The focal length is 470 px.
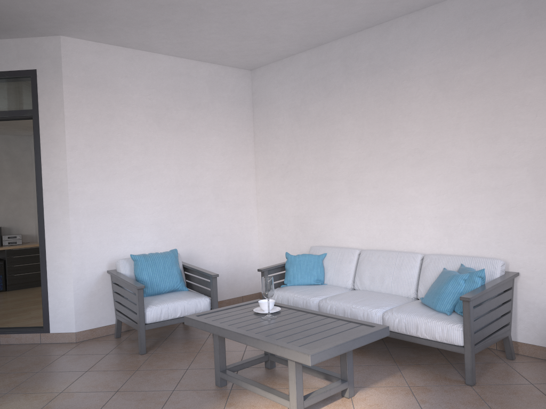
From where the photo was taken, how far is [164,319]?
4.18 metres

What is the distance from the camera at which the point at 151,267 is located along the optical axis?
4.53 meters

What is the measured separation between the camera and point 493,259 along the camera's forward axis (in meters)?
3.62

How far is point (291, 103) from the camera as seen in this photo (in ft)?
17.8

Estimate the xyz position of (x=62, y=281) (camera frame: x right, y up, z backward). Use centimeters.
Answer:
(-199, -73, -448)

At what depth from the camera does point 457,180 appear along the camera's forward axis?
3.98 m

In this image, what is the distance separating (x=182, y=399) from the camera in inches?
123

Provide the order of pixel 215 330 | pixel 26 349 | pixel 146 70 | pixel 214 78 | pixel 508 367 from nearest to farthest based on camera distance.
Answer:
pixel 215 330, pixel 508 367, pixel 26 349, pixel 146 70, pixel 214 78

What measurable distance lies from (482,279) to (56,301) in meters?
3.73

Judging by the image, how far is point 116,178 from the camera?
15.6ft

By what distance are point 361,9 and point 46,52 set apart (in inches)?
115

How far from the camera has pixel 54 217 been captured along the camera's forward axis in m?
4.47

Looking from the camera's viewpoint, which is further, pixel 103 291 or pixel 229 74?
pixel 229 74

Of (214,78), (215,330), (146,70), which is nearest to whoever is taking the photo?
(215,330)

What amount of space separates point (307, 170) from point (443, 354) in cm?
241

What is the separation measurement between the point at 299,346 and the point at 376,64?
298 centimetres

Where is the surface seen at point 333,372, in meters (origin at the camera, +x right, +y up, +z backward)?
(0.41, -1.13, -3.17)

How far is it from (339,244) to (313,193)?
656 millimetres

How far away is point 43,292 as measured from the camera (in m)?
4.49

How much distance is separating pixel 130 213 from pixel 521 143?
3.63 metres

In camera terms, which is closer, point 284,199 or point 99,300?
point 99,300

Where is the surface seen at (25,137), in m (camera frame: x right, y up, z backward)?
(-4.52, 1.22, -8.65)
